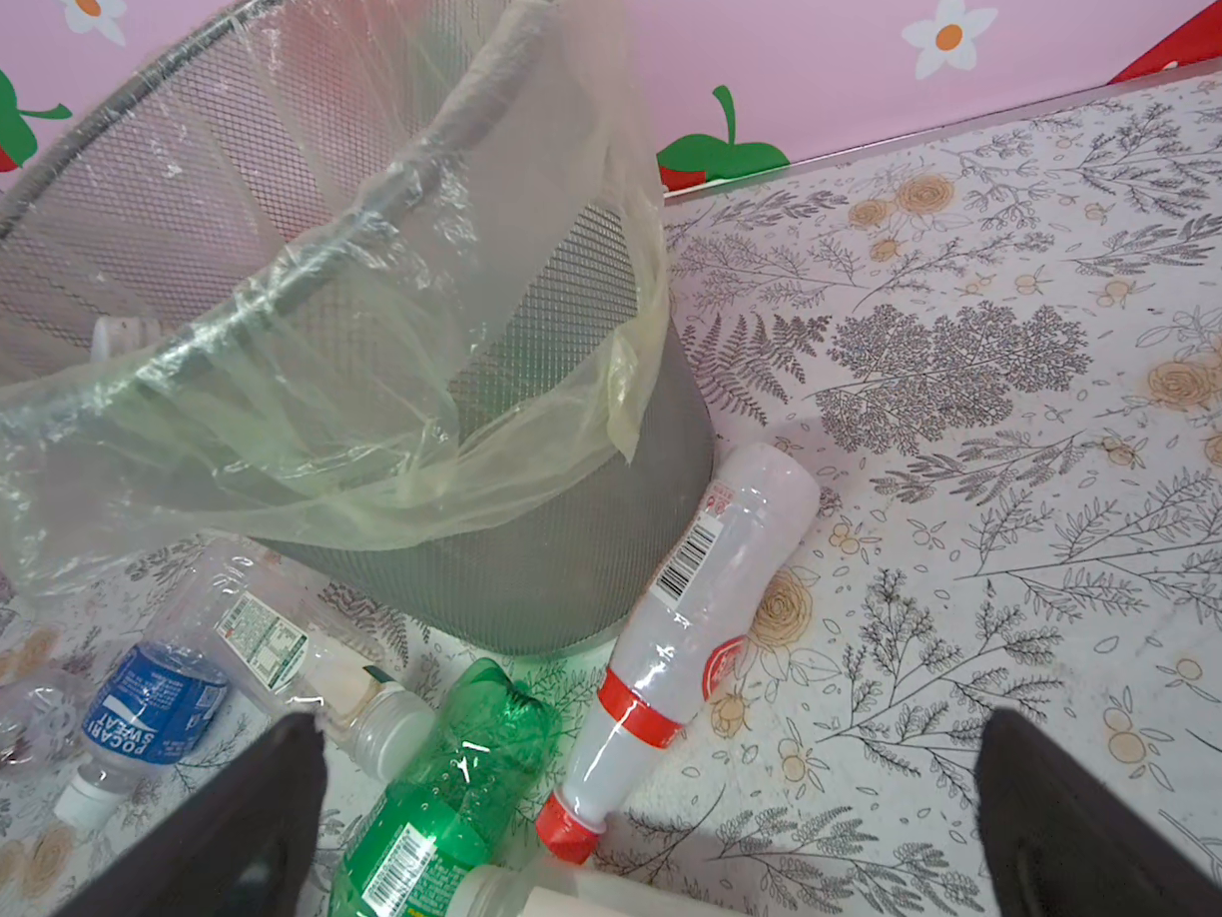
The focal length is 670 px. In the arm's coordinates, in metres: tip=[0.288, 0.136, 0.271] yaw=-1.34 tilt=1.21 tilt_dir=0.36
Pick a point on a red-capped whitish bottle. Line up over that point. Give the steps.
Red-capped whitish bottle: at (678, 649)
Where the gripper would land: (858, 915)
Offset right in the picture ≈ -0.057 m
Offset up in the picture ≈ 0.093 m
Picture right, in the arm's axes = (cos(yaw), sin(yaw)) = (cos(-1.34), sin(-1.34)) = (0.229, -0.973)
Picture up, in the arm's axes = (-sin(yaw), cos(yaw)) = (0.973, 0.229)
Move = offset right · picture right + offset up · picture up = -0.057 · (0.229, -0.973) + 0.093 · (0.973, 0.229) = (0.077, 0.077) m
New position = tip + move = (0.288, 0.136) + (0.077, 0.077) = (0.365, 0.213) m
Distance to move = √(0.077² + 0.077²) = 0.109 m
Lined up already (within 0.02 m)? 0.109 ≥ 0.02, so no
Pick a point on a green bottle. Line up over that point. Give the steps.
Green bottle: at (445, 812)
Where the gripper would land: (858, 915)
Offset right in the picture ≈ -0.173 m
Offset up in the picture ≈ 0.039 m
Picture right, in the arm's axes = (cos(yaw), sin(yaw)) = (cos(-1.34), sin(-1.34)) = (0.229, -0.973)
Picture up, in the arm's axes = (-sin(yaw), cos(yaw)) = (0.973, 0.229)
Move = offset right · picture right + offset up · picture up = -0.173 · (0.229, -0.973) + 0.039 · (0.973, 0.229) = (-0.002, 0.177) m
New position = tip + move = (0.288, 0.136) + (-0.002, 0.177) = (0.286, 0.313) m
Distance to move = √((-0.002)² + 0.177²) = 0.177 m
Lined up already (within 0.02 m)? 0.177 ≥ 0.02, so no
